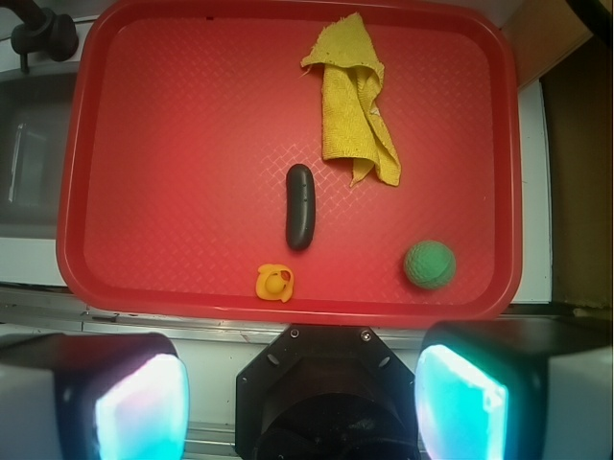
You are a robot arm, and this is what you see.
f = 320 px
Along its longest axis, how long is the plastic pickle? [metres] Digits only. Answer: 0.074
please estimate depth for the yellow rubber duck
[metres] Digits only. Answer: 0.264
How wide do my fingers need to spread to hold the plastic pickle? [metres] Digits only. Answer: 0.024
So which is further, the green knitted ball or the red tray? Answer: red tray
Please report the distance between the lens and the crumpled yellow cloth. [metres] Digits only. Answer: 0.270
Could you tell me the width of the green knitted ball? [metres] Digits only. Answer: 0.040
